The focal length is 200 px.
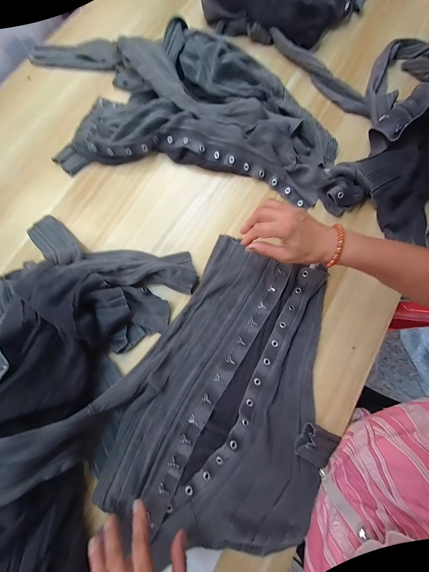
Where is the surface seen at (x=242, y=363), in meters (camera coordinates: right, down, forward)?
(0.050, 0.138, 0.359)

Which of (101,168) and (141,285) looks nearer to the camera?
(141,285)

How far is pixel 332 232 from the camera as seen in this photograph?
0.290 meters

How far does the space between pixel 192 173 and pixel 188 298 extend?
265 mm

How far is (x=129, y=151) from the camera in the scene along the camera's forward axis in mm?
420

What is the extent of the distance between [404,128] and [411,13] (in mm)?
504

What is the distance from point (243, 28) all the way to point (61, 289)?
2.355ft

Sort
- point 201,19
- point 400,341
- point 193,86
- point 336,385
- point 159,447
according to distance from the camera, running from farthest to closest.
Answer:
point 400,341
point 201,19
point 193,86
point 336,385
point 159,447

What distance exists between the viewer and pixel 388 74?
485 mm

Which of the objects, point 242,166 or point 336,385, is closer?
point 336,385

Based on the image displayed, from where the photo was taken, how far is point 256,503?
0.311 m

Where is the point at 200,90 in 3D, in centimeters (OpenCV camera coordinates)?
(-3.2, -44.6, 46.2)

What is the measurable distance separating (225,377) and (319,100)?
2.153ft

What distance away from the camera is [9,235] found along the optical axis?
419mm

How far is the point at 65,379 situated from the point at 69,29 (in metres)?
0.900

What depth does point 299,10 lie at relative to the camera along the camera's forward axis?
0.447 metres

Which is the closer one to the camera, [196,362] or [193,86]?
[196,362]

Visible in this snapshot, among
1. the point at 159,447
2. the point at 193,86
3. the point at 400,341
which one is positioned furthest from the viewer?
the point at 400,341

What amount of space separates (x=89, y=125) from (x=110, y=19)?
400mm

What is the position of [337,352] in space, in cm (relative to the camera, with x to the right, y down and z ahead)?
(22.2, 12.1, 36.6)

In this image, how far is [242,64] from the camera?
1.399 feet

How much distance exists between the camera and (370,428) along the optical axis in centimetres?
25.8

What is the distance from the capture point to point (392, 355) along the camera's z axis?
102.5cm
